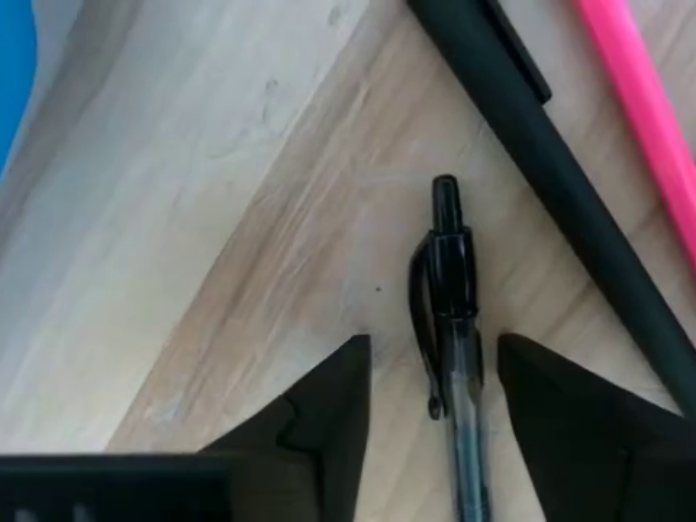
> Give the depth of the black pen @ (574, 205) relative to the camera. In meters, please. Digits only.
0.076
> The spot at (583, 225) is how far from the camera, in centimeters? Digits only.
7.7
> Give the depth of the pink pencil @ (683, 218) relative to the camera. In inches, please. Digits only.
2.9
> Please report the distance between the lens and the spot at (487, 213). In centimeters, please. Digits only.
8.2
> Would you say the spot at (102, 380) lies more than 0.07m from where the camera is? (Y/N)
Y
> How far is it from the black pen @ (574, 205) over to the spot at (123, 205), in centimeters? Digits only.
8.1
